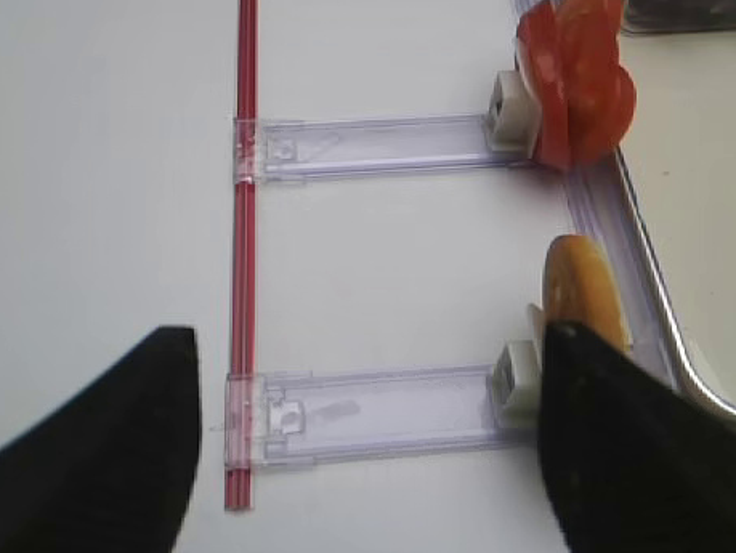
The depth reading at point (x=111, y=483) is 8.7 centimeters.
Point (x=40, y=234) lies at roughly 38.4 centimeters from the camera.
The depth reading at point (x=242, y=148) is 40.9 centimeters.
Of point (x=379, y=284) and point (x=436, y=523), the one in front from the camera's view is point (x=436, y=523).
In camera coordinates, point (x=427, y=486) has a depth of 33.0 centimeters.
